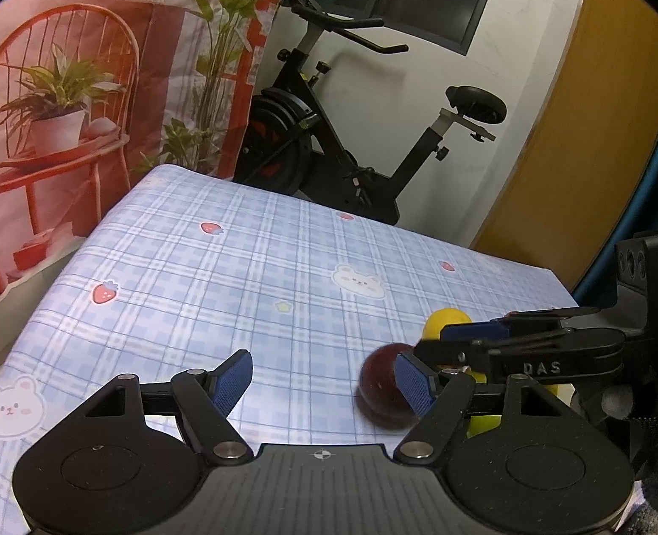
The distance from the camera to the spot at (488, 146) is 115.5 centimeters.
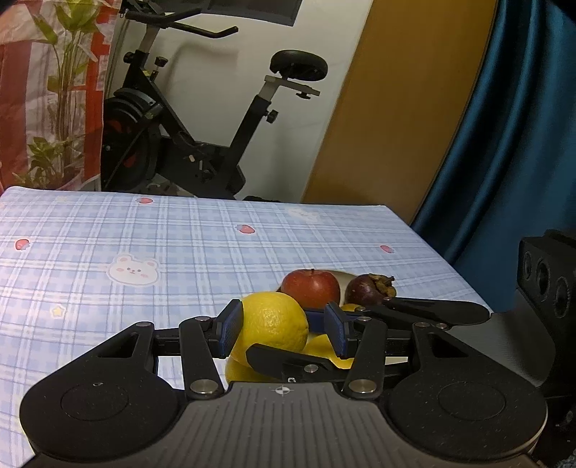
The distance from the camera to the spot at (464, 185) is 57.8 centimeters.
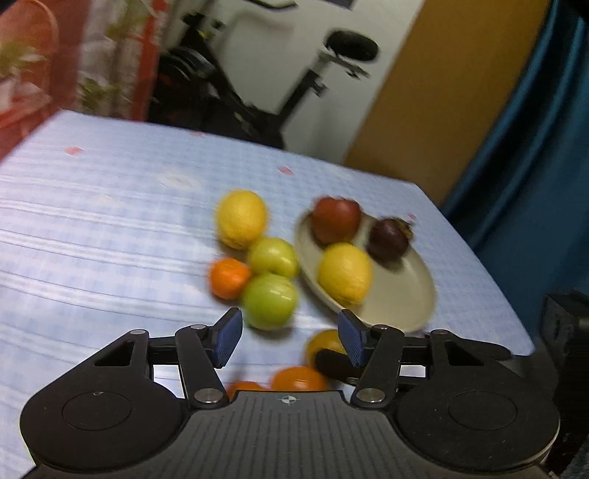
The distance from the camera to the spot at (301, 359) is 22.3 centimeters.
